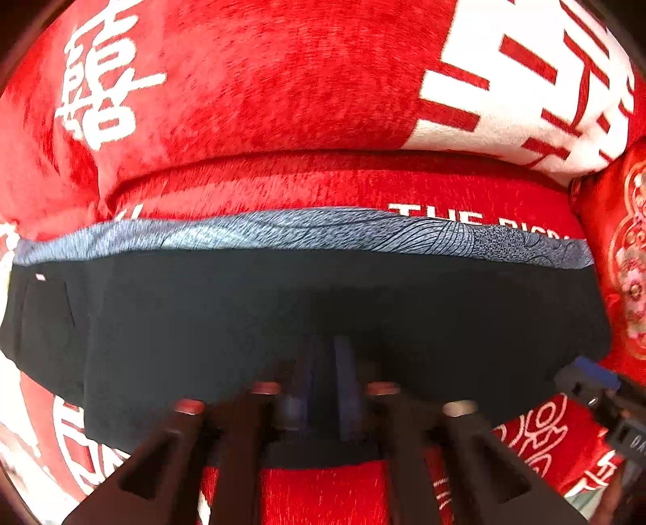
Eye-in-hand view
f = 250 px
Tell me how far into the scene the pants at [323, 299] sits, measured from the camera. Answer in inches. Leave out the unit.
6.3
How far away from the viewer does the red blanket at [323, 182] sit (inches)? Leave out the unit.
8.3
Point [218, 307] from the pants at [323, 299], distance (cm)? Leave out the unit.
7.3
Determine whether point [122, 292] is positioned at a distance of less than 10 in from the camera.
yes
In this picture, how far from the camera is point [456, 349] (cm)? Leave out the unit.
13.9
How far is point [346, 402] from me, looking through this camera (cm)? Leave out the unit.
7.5
